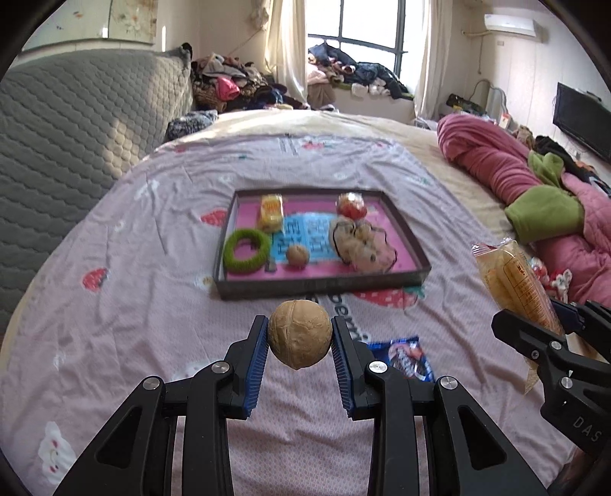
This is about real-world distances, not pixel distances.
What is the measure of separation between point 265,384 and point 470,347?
257 millimetres

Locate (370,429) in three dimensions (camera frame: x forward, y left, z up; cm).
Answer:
(17.5, -6.5, -15.8)

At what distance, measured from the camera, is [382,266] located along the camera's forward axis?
31.8 cm

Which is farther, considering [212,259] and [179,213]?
[179,213]

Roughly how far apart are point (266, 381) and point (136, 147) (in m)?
0.997

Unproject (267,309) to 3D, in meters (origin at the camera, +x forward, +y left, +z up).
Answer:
(0.290, 0.043, -0.060)

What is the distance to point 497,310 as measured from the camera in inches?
10.76

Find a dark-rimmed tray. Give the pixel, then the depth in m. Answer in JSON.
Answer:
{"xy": [320, 284], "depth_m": 0.302}

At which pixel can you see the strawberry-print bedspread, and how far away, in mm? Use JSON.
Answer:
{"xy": [133, 305], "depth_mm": 262}

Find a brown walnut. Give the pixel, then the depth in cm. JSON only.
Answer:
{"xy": [300, 334], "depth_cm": 10.4}

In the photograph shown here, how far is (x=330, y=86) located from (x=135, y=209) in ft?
8.510

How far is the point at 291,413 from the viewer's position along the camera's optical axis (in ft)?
0.636

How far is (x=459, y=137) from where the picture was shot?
0.684 meters

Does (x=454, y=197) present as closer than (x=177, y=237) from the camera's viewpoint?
No

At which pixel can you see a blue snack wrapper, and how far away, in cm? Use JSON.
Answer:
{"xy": [408, 356], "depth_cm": 21.2}

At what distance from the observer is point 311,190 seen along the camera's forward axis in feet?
1.493

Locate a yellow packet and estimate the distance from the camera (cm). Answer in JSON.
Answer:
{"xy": [271, 212], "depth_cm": 39.2}

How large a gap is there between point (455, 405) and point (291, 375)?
195mm

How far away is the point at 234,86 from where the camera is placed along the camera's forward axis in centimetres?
127.7

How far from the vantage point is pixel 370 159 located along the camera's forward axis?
653 millimetres

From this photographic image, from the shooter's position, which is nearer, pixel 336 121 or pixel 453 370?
pixel 453 370

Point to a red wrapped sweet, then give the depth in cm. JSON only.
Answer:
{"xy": [351, 206], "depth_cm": 37.5}

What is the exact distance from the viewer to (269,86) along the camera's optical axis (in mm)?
1468
